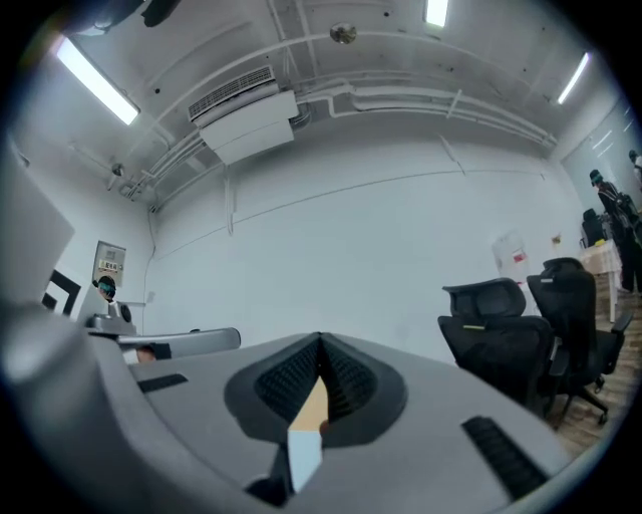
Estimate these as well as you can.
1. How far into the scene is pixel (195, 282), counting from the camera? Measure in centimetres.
138.1 centimetres
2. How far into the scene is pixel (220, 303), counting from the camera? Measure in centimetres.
127.1 centimetres
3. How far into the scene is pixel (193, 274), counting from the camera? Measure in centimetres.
140.9 centimetres
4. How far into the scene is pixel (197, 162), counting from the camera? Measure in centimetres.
153.8 centimetres
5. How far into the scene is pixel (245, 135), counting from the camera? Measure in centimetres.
118.6 centimetres
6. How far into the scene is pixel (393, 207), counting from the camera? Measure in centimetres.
122.6 centimetres
